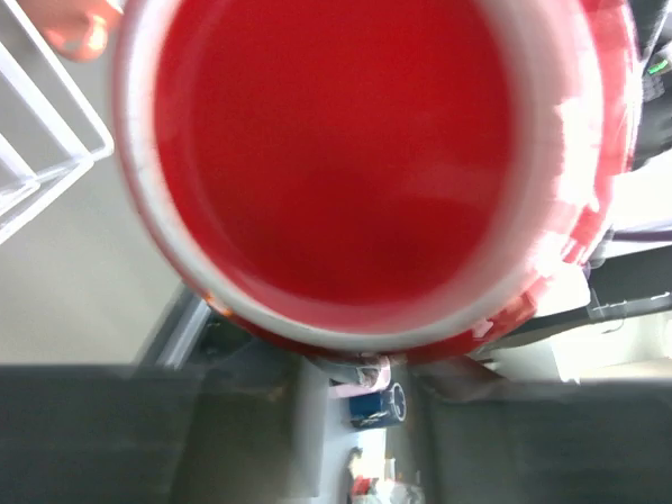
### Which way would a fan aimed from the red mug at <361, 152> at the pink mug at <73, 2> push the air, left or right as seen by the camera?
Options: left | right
left

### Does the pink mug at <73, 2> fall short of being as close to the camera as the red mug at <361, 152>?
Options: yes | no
yes

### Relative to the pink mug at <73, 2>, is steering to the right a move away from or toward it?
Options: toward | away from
away from

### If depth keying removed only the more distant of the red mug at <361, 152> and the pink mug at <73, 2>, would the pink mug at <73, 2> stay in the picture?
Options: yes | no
no

